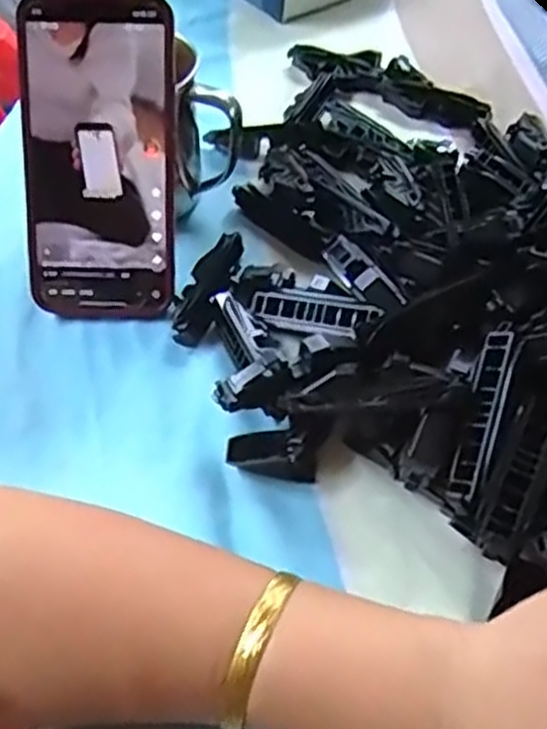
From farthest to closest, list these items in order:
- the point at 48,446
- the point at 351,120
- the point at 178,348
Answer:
the point at 351,120 → the point at 178,348 → the point at 48,446

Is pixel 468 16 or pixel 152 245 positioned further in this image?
pixel 468 16

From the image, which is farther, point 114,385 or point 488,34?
point 488,34

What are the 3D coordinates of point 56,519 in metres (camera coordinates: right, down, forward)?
(-0.077, 0.055, 0.271)

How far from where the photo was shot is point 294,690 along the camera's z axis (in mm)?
235

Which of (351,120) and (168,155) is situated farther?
(351,120)

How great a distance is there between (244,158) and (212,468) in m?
0.25

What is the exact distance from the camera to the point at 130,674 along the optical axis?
0.24 meters

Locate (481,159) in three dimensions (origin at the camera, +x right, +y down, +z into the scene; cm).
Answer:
(12.5, -12.3, 46.1)

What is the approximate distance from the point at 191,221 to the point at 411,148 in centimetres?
15.6

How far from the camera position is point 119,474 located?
0.35m

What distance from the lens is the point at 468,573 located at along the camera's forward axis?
1.047 ft

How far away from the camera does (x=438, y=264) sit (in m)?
0.38

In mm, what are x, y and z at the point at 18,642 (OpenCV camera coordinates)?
(-81, 88, 242)

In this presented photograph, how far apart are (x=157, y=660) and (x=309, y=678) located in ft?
0.16

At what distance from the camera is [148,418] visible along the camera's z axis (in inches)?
14.49

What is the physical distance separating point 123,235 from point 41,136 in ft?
0.21

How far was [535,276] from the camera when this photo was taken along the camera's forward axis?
1.156 ft

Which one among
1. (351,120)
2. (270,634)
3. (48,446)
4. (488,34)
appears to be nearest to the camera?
(270,634)

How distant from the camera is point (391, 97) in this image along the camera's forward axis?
558mm

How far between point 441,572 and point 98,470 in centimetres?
15.8

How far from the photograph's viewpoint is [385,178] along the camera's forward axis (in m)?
0.45

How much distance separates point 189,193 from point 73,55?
0.382ft
